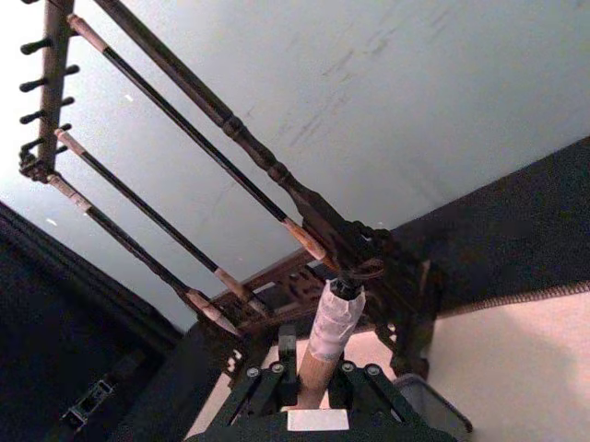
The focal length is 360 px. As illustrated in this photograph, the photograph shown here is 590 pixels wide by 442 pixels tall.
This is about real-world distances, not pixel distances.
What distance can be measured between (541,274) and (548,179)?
0.327 feet

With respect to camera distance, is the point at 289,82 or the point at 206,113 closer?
the point at 206,113

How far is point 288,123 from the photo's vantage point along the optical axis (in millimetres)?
414

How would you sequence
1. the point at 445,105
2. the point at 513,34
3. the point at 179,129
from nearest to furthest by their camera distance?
the point at 513,34 → the point at 445,105 → the point at 179,129

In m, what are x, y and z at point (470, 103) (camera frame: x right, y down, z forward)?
(0.155, -0.103, 0.314)

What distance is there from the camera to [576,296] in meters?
0.20

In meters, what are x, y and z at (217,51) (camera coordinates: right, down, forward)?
(-0.081, -0.184, 0.389)

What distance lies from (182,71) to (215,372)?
1.567 feet

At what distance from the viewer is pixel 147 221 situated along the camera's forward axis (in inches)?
28.47

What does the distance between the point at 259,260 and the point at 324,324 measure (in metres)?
0.52

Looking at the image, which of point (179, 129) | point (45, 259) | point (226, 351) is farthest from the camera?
point (45, 259)

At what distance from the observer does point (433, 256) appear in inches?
13.12

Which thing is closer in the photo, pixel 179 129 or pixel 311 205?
pixel 311 205

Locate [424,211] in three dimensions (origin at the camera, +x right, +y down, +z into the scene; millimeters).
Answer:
(150, -12, 412)

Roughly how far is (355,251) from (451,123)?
0.17 metres

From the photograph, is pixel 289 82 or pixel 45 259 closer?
pixel 289 82

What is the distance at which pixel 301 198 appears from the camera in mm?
240

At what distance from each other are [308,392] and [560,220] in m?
0.22

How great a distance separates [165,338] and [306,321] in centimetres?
75.8

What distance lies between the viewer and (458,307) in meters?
0.26

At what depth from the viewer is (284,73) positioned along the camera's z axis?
37.2cm

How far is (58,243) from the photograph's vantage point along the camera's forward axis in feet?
3.31

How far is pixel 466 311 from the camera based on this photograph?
0.25m
